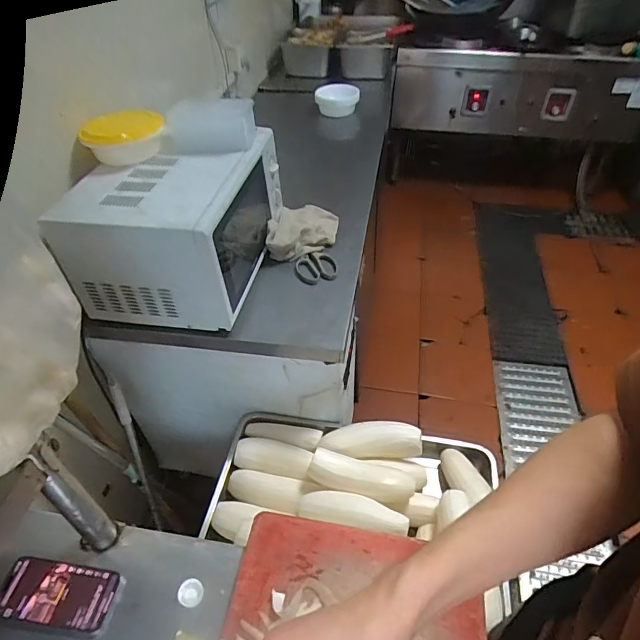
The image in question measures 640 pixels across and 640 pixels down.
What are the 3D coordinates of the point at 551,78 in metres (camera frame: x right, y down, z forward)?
(1.133, -1.184, 2.219)

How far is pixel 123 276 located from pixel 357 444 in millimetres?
592

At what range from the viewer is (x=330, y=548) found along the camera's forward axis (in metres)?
0.587

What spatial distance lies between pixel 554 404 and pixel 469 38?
6.522 ft

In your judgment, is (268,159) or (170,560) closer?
(170,560)

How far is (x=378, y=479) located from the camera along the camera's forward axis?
87.6 cm

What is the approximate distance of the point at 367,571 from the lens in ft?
1.867

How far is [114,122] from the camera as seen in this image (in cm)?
98.0

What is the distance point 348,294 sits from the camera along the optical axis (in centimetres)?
100.5

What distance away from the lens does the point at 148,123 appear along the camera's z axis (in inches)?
40.49

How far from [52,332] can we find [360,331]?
151.1 cm

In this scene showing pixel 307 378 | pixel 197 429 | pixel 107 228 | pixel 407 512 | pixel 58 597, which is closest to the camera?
pixel 58 597

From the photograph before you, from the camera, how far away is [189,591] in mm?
572

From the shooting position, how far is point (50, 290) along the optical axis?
40.4 cm

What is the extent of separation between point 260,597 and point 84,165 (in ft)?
2.982

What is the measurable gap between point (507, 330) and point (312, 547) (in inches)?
60.61

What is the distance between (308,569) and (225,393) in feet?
1.890

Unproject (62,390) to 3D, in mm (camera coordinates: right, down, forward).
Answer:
(-238, 65, 418)

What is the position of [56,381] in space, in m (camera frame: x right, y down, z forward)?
(-0.238, 0.056, 0.410)

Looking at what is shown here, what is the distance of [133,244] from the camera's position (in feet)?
2.661

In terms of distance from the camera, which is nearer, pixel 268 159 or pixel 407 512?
pixel 407 512

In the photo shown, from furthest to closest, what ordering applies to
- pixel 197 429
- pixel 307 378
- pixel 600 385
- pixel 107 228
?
pixel 600 385 → pixel 197 429 → pixel 307 378 → pixel 107 228

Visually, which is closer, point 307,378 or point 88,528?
point 88,528
